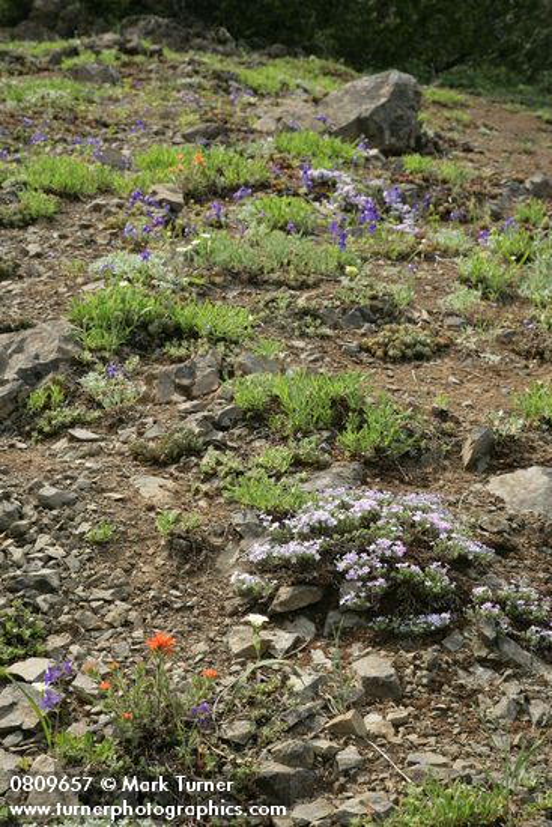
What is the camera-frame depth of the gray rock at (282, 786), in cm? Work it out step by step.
Edges: (255, 777), (314, 789)
Real size across the line of sight ≈ 24.4 cm
Size in pixels = √((314 - 255)² + (789 - 777)²) = 60 px
Focal length ≈ 1020 px
Depth = focal length · real size / size in pixels = 1020 · 24.4 / 60 = 414.8 cm
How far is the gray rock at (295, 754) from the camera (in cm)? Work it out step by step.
Edges: (269, 751), (315, 755)
Real size across the line of sight ≈ 19.0 cm
Size in pixels = √((315 - 269)² + (755 - 751)²) = 46 px
Depth = focal length · real size / size in pixels = 1020 · 19.0 / 46 = 421.3 cm
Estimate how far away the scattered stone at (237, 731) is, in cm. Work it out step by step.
Edges: (219, 731), (255, 731)
Real size across the line of sight ≈ 15.6 cm
Size in pixels = 255 - 219 = 36 px
Depth = focal length · real size / size in pixels = 1020 · 15.6 / 36 = 442.0 cm
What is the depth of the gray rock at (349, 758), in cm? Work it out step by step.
Edges: (335, 759), (363, 759)
Real size across the line of sight ≈ 11.8 cm
Size in pixels = 363 - 335 = 28 px
Depth = focal length · real size / size in pixels = 1020 · 11.8 / 28 = 429.9 cm
